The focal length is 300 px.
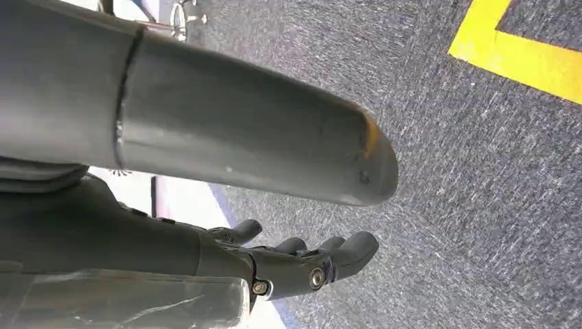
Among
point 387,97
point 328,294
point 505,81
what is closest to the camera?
point 505,81

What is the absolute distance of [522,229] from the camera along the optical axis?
50.1cm

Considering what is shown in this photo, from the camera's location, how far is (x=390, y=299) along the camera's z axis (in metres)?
0.763

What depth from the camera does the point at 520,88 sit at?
0.475 m

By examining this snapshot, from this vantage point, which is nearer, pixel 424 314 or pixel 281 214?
pixel 424 314

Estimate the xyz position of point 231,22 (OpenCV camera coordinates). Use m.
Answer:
(-0.242, -0.586, 1.196)

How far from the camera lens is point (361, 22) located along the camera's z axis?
2.306 feet

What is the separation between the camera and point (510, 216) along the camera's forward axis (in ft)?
1.682

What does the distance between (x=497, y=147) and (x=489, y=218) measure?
5.25 inches

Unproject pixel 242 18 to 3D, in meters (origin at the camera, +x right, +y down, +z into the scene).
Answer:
(-0.185, -0.565, 1.121)

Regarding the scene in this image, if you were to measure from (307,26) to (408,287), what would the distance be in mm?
746

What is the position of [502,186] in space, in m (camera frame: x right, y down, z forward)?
(0.369, 0.034, 0.516)

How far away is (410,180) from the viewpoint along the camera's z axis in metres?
0.665

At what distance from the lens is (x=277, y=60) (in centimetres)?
98.9

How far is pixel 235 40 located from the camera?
1.194 metres

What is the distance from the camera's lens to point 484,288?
22.24 inches

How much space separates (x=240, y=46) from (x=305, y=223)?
2.396ft

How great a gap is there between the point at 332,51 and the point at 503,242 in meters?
0.580

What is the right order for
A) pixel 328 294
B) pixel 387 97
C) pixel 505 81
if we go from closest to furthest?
pixel 505 81
pixel 387 97
pixel 328 294

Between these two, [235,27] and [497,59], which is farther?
[235,27]

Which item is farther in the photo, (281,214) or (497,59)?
(281,214)

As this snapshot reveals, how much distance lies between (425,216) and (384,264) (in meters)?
0.190

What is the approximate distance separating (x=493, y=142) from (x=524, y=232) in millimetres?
162
